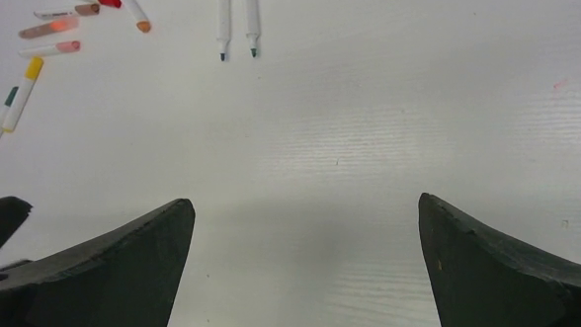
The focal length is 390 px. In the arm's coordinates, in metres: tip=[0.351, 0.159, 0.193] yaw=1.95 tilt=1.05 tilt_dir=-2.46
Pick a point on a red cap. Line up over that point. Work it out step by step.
Red cap: at (109, 0)
Spot straight below the gripper: (412, 199)
Offset right in the image ≈ -0.338 m
Offset up in the image ≈ 0.232 m
Image right, in the arm's axes = (cos(yaw), sin(yaw)) = (cos(1.95), sin(1.95)) = (-0.370, 0.929)
Image up, in the arm's axes = (-sin(yaw), cos(yaw)) = (-0.929, -0.370)
Move = offset right · image right + offset up · image up = -0.338 · (-0.370, 0.929) + 0.232 · (-0.929, -0.370) = (-0.090, -0.400) m
New position = tip + move = (0.351, 0.159) + (-0.090, -0.400) = (0.261, -0.241) m
Distance to move = √((-0.090)² + (-0.400)²) = 0.410 m
Already lined up (within 0.02 m)? 0.410 ≥ 0.02, so no
